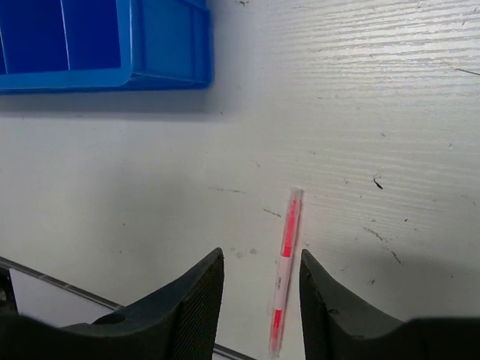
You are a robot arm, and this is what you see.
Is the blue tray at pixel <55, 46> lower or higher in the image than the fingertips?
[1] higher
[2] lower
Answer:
1
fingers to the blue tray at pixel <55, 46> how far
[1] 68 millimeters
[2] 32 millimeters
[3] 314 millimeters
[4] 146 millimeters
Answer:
3
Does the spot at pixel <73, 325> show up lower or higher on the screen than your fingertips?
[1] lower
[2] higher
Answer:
1
